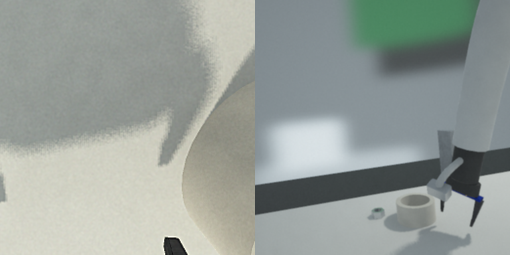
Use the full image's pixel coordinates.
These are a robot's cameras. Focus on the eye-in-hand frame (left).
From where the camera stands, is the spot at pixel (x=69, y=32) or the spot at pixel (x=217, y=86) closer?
The spot at pixel (x=69, y=32).

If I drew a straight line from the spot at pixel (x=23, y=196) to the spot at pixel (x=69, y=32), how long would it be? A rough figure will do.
70 mm.

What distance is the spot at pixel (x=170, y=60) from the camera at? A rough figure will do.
113 mm.

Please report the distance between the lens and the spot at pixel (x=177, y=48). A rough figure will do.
112 mm.

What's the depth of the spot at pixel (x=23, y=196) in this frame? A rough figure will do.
114 mm.

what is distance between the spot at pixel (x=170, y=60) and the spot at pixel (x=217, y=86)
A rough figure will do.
27 mm.

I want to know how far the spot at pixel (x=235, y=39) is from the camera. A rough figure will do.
118 mm.

